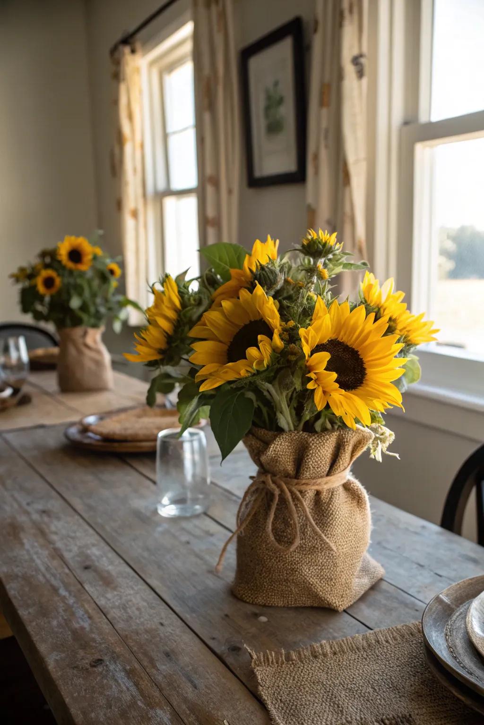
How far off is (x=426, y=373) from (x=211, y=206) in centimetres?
132

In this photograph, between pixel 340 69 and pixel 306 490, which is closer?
pixel 306 490

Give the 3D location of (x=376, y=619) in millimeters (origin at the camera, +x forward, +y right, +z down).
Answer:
(753, 149, 285)

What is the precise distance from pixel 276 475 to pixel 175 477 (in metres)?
0.36

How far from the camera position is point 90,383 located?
204 cm

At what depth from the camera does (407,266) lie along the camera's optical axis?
208cm

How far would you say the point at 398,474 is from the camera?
6.85 feet

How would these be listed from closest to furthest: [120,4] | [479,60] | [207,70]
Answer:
1. [479,60]
2. [207,70]
3. [120,4]

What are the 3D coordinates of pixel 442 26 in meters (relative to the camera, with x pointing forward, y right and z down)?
(1.94, 0.57, -0.96)

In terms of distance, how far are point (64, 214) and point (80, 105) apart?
0.72 meters

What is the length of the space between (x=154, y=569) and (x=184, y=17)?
295cm

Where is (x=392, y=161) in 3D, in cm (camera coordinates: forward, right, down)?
(208, 46, -62)

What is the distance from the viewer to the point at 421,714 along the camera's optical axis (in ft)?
1.92

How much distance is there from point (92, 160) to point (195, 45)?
1.79m

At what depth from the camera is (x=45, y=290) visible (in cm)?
193

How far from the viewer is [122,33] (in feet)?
12.7

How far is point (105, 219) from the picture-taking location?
4.46 meters

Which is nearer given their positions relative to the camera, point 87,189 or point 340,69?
point 340,69

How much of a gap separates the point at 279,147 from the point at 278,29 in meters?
0.40

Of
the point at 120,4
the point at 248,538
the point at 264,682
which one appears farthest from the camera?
the point at 120,4

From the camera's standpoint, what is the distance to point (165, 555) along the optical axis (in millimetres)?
940

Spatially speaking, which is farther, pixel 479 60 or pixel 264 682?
pixel 479 60

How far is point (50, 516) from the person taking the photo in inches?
43.0
